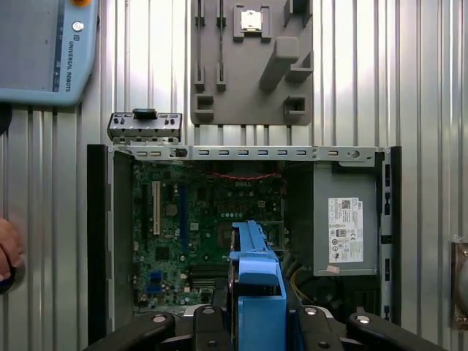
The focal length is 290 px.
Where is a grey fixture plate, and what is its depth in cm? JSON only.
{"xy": [253, 66], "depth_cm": 49.2}
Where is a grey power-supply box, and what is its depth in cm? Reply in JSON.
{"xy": [345, 227], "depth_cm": 34.7}
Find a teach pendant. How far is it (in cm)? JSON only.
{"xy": [43, 44], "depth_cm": 45.2}
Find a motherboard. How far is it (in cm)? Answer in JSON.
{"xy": [191, 219], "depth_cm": 47.7}
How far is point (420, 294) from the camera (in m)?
0.52
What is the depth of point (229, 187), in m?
0.48
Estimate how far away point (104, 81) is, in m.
0.49
